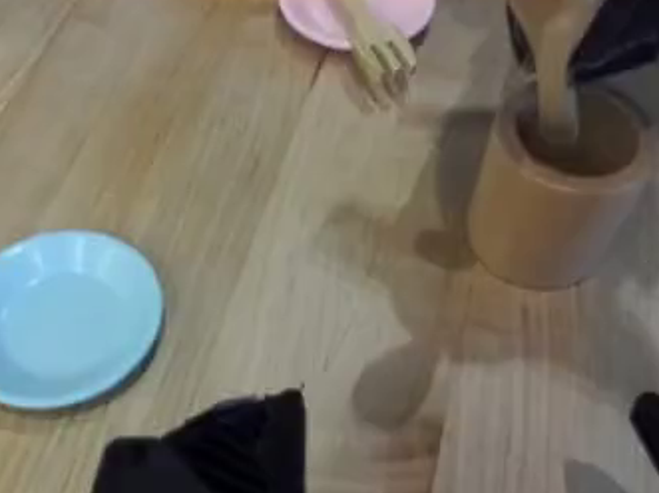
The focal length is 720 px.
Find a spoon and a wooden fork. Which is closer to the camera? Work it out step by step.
Spoon: pixel (546, 80), depth ≈ 22.5 cm
Wooden fork: pixel (377, 52), depth ≈ 34.1 cm
Depths: 22.5 < 34.1
Closer: spoon
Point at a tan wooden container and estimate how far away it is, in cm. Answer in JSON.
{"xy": [552, 179], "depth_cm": 24.7}
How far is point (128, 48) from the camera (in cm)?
36.7
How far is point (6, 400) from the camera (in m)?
0.26
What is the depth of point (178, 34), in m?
0.37
